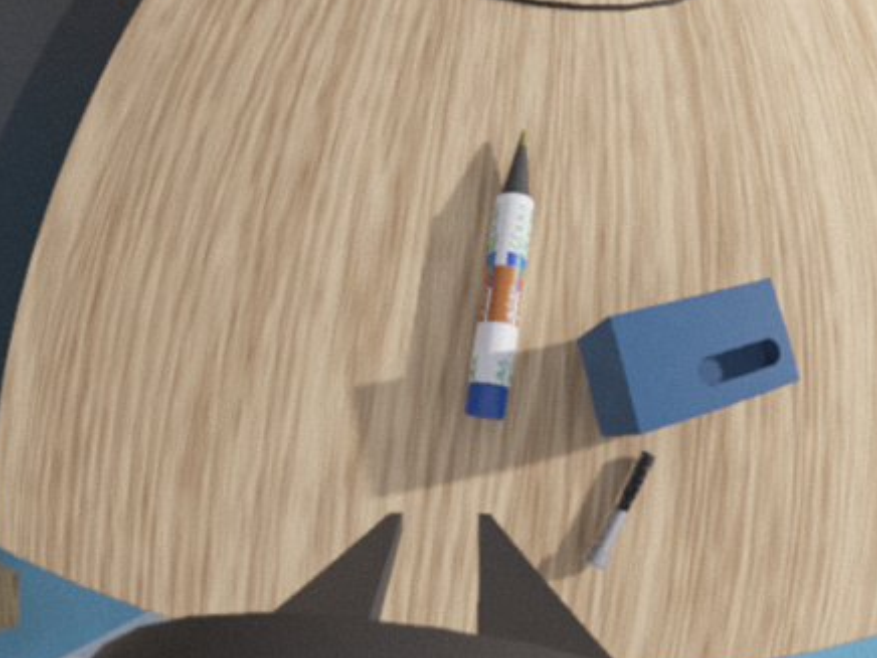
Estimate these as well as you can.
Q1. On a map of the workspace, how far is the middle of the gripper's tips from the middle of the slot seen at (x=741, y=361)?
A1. 12.9 centimeters

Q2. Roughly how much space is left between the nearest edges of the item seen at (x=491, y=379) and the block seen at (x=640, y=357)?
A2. 2.9 centimeters

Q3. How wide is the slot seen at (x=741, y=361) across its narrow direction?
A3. 1.2 centimeters

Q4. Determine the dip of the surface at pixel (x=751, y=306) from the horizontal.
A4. 0 deg

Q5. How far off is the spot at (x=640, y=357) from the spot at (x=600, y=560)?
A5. 9.0 centimeters

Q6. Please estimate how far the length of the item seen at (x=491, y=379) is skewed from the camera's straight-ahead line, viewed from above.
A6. 5 deg

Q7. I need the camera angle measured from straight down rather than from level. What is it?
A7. 12 deg

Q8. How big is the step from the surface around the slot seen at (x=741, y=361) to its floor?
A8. 1.2 centimeters

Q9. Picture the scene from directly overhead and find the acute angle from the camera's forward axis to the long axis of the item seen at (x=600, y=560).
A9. 26 deg

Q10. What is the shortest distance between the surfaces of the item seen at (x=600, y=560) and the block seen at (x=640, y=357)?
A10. 1.1 centimeters

